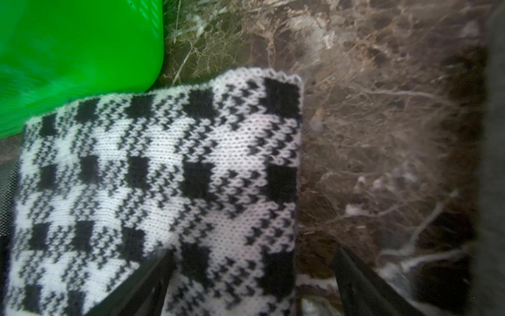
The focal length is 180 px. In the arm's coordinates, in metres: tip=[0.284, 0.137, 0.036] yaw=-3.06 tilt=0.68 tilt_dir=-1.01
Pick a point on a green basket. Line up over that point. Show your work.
Green basket: at (97, 55)
Going straight down, the gripper lands at: (251, 259)
Offset right in the picture ≈ -0.096 m
Offset up in the picture ≈ 0.113 m
Picture right, in the arm's axes = (cos(yaw), sin(yaw)) = (cos(-3.06), sin(-3.06)) = (-0.997, -0.082)
Picture up, in the arm's axes = (-sin(yaw), cos(yaw)) = (0.082, -0.997)
Move = offset right × picture right + offset up × picture up = -0.096 × (-0.997, -0.082) + 0.113 × (0.082, -0.997) = (0.105, -0.105) m
New position = tip + move = (0.284, 0.137) + (0.105, -0.105) = (0.389, 0.032) m
Length of the move = √(0.105² + (-0.105)²) = 0.148 m
Lined up before moving (within 0.02 m)? 0.148 ≥ 0.02, so no
